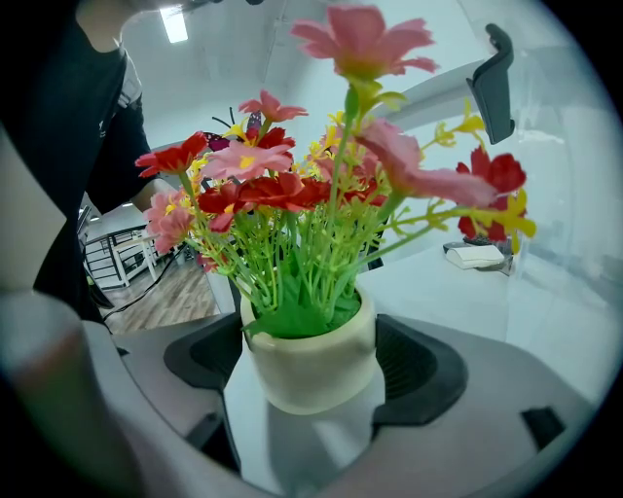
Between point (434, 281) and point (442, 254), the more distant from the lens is point (442, 254).
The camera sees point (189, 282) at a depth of 1769 millimeters.
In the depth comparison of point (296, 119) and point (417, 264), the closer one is point (417, 264).
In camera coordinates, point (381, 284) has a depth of 250 millimeters.
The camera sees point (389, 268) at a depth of 293 millimeters.
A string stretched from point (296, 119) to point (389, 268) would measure 2420 millimeters.
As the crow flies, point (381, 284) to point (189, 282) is 2449 millimeters.
